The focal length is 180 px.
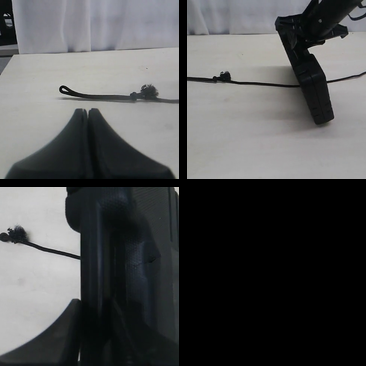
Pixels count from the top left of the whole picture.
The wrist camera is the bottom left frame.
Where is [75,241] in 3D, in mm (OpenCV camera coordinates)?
(-26, -68, 351)

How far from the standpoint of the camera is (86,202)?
0.374ft

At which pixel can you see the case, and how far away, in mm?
(138, 243), 133 mm

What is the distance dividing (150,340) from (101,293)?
43mm

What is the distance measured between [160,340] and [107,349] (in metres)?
0.044

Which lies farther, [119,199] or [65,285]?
[65,285]

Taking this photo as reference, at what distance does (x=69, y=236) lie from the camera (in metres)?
0.355

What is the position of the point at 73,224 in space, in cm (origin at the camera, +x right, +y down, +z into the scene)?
(-1.1, -3.6, 12.5)

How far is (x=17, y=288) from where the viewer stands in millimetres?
377

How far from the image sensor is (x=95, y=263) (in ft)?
0.363

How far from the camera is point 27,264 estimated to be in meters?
0.374

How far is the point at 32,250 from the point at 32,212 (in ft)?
0.267

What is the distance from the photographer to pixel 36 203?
14.92 inches

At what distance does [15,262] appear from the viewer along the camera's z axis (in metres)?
0.381

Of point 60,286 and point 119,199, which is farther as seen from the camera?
point 60,286

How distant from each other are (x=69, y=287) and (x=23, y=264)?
0.366 ft

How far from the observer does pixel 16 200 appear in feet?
1.285
